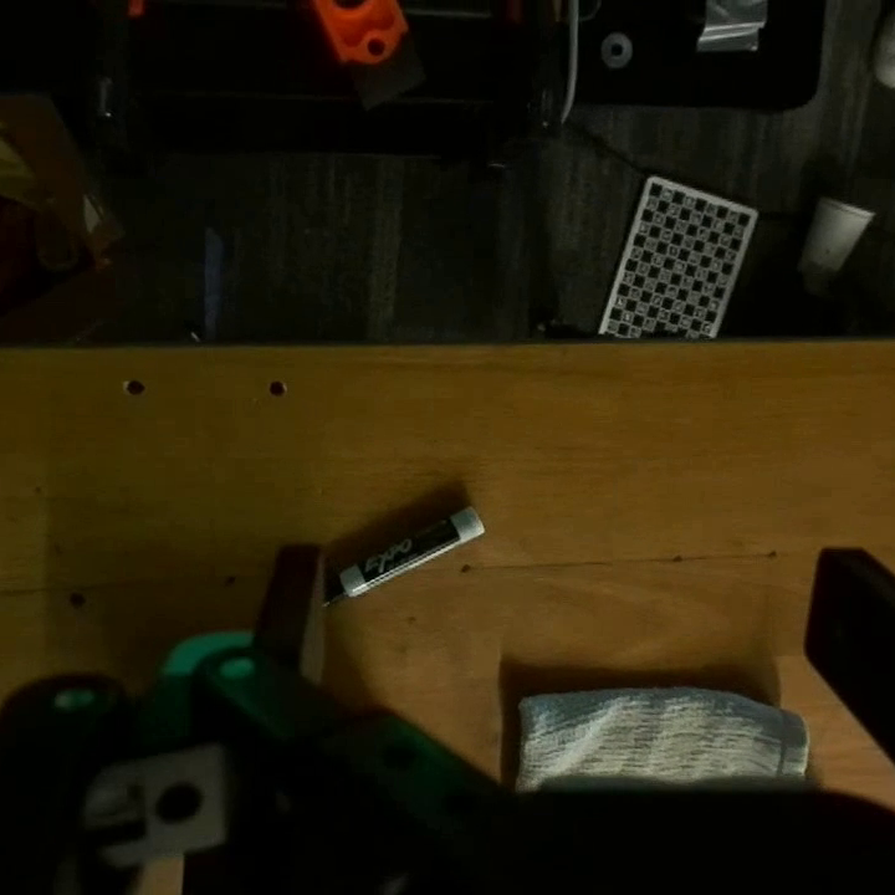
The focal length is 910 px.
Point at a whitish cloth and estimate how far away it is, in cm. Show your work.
Location: (684, 735)
Opposite edges: (523, 742), (806, 729)
Apparent size = √((806 − 523)² + (742 − 729)²) = 283 px
Real size ≈ 19.3 cm
Distance from the camera = focal length × real size / apparent size = 910 × 19.3 / 283 = 62.1 cm
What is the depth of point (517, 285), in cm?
146.3
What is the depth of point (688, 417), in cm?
58.2
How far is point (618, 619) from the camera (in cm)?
60.6
